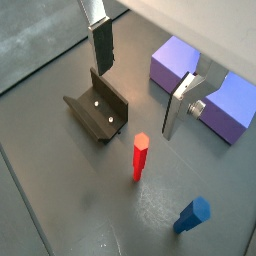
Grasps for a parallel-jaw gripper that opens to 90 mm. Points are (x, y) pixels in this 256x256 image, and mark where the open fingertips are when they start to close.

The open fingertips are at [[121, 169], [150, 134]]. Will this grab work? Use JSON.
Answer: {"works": true}

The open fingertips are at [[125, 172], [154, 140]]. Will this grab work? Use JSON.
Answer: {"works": true}

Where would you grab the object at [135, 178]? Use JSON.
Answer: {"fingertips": [[126, 151], [153, 158]]}

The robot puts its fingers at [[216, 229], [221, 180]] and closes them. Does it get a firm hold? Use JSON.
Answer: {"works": false, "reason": "misses"}

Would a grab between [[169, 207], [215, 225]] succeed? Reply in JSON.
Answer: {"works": true}

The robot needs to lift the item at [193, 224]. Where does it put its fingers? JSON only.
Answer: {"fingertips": [[182, 196], [203, 237]]}

